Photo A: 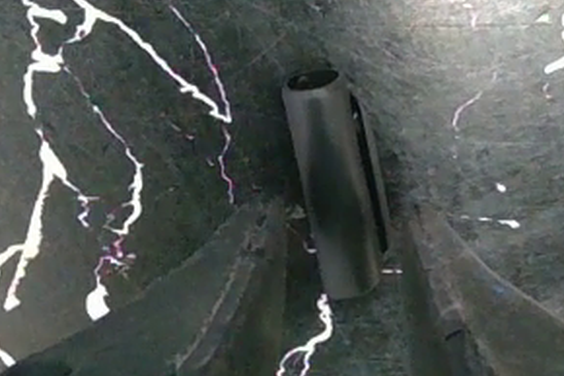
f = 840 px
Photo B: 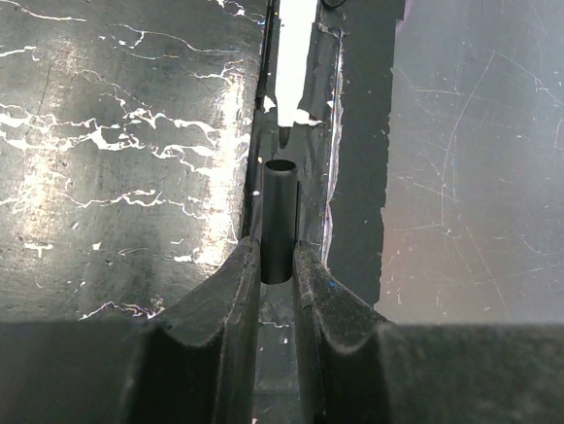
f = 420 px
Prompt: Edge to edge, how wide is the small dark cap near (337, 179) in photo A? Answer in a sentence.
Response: It measures about 1.4 centimeters.

